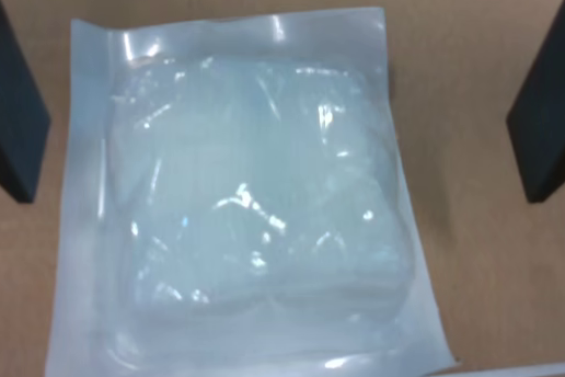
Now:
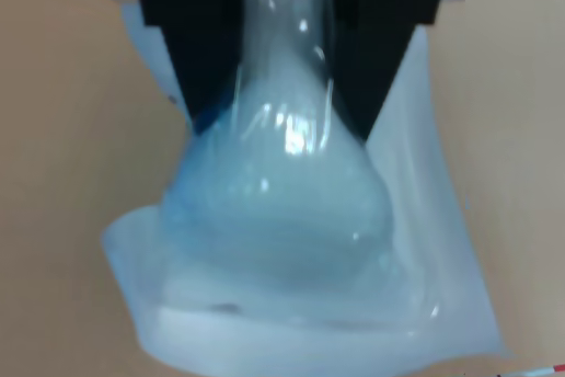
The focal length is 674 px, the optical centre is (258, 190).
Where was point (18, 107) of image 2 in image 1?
out of view
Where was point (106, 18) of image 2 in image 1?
out of view
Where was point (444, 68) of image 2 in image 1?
out of view
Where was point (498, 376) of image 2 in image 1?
out of view
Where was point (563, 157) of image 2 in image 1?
out of view
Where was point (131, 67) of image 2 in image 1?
out of view
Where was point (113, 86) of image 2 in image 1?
out of view
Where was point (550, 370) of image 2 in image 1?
out of view
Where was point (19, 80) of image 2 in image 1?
out of view
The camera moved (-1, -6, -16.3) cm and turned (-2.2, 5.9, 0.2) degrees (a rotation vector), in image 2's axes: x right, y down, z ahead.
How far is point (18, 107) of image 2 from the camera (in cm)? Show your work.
In image 1: out of view, so can't triangulate
Depth ≈ 32.5 cm
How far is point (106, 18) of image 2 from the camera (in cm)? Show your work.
In image 1: out of view, so can't triangulate
Depth ≈ 35.5 cm
